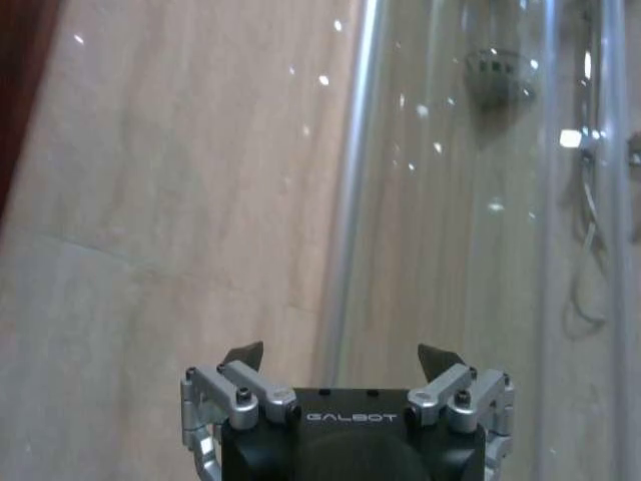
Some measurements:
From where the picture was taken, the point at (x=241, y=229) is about 49.3cm away.
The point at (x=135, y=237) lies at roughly 38.5cm from the camera.
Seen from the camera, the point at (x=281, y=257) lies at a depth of 55.0cm.
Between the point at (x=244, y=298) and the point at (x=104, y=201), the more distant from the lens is the point at (x=244, y=298).
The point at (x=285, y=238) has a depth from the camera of 55.6cm.
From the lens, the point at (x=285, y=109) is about 56.0cm away.
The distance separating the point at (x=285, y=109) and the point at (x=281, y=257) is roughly 18.9cm.
